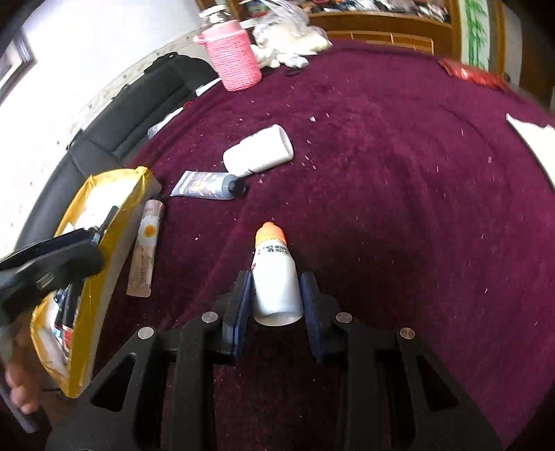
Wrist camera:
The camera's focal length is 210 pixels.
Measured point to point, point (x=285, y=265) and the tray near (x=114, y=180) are 29 centimeters apart.
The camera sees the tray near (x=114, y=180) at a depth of 25 centimeters.
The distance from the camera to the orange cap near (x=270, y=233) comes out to 14 centimeters.
